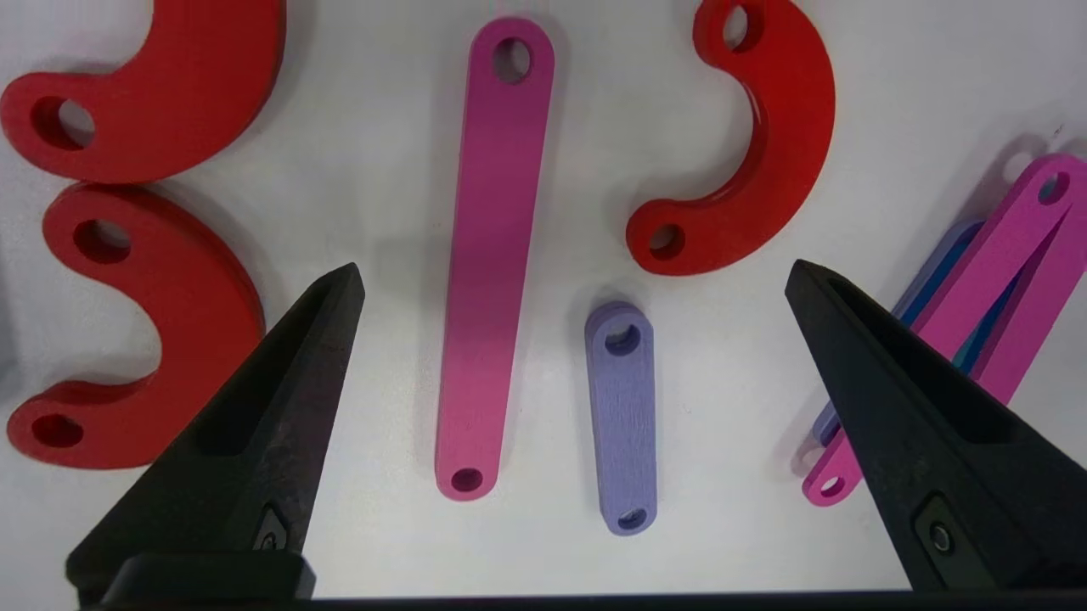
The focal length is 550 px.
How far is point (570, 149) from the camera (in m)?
0.130
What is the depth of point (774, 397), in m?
0.180
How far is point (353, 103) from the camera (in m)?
0.116
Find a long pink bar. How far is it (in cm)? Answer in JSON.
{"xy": [507, 104], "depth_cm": 11.7}
